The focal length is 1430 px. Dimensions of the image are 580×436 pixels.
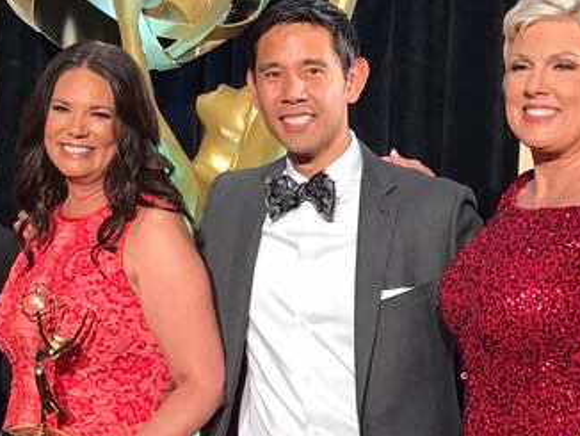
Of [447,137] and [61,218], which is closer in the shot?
[61,218]

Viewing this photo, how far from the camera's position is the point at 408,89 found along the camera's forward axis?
4.05 m

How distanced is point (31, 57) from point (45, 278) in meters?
2.03

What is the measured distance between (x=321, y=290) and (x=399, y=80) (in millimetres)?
1660

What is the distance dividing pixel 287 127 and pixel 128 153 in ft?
0.94

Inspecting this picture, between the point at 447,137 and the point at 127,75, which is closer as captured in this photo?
the point at 127,75

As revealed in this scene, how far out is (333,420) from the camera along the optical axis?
2.47 meters

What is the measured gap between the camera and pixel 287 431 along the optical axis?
2.48 meters

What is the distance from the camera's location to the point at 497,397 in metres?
2.26

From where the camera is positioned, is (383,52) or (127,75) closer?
(127,75)

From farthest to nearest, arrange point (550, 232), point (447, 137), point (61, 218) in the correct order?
point (447, 137)
point (61, 218)
point (550, 232)

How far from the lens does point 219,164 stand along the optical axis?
3748mm

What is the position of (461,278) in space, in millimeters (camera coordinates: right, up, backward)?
(276, -97, -2320)

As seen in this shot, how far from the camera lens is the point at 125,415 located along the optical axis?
7.97 ft

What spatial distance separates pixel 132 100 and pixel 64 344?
46 cm

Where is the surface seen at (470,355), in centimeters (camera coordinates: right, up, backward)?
(29, -22, -231)

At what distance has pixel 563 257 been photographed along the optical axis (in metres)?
2.16

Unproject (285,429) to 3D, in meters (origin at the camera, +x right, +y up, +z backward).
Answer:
(-0.01, -0.37, -2.48)

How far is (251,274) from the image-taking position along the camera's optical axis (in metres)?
2.54

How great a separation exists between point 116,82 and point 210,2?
1.26 m

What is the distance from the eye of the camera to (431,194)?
255 cm

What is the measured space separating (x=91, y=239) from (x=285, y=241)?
35cm

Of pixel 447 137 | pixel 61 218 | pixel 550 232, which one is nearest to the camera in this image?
pixel 550 232
